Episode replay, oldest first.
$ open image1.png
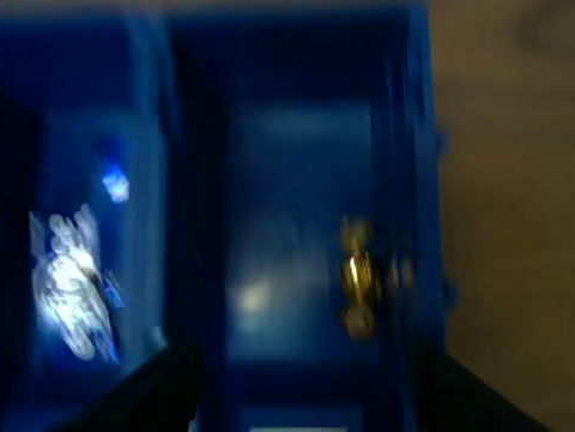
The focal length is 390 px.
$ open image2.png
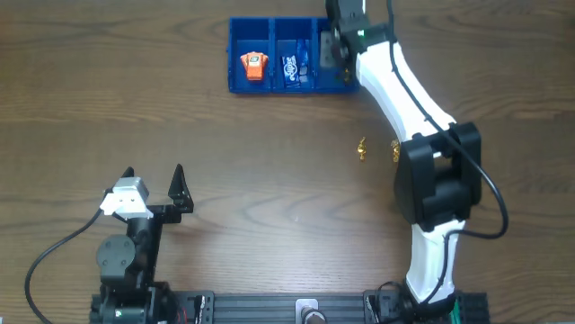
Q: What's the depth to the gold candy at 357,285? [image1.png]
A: approx. 7.4 inches
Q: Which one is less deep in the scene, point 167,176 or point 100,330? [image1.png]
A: point 167,176
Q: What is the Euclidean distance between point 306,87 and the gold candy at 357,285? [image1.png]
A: approx. 3.9 inches
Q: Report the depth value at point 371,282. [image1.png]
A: approx. 7.4 inches
